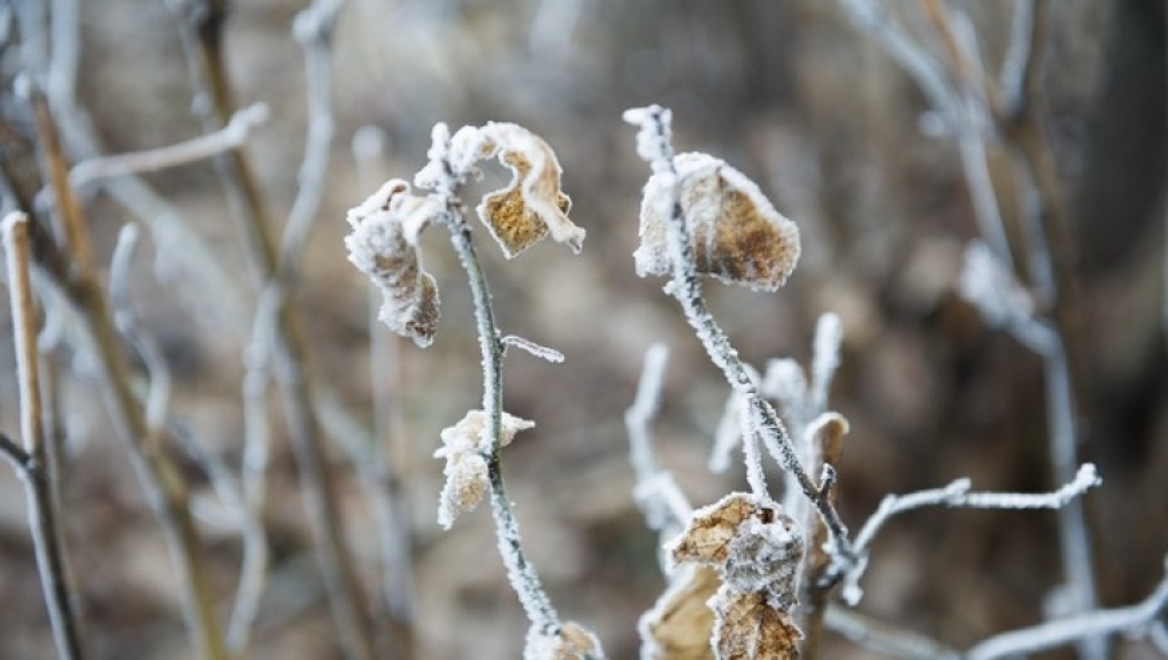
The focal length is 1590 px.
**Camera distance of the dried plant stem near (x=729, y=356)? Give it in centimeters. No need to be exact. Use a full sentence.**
The camera is separated from the dried plant stem near (x=729, y=356) by 26 centimetres.

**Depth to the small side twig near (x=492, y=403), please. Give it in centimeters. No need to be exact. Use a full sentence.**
Measured from the camera, the small side twig near (x=492, y=403) is 27 centimetres away.

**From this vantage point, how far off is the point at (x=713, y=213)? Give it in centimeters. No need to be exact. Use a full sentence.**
The camera's distance to the point at (x=713, y=213) comes out to 26 centimetres.

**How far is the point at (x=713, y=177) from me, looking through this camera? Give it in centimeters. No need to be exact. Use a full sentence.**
The range from the camera to the point at (x=713, y=177) is 26 centimetres.

